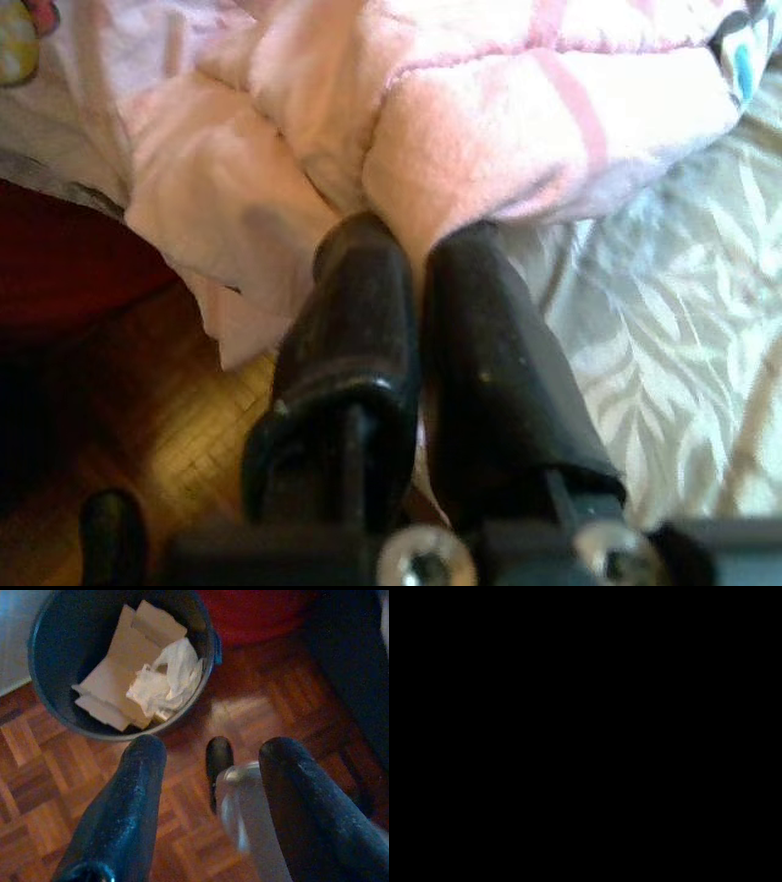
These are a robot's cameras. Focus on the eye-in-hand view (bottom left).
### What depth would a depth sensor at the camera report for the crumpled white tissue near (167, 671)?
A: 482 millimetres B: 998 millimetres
A

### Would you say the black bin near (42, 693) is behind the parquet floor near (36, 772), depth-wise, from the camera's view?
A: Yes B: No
B

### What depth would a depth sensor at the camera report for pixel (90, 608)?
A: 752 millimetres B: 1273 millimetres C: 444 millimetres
C

